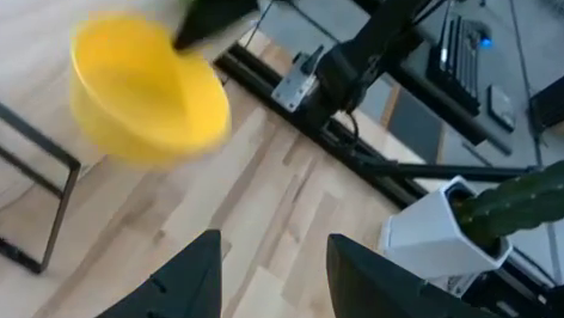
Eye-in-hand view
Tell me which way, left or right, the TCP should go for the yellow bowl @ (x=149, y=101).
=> left
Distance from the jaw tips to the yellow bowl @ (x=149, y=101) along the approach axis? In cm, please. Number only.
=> 21.6
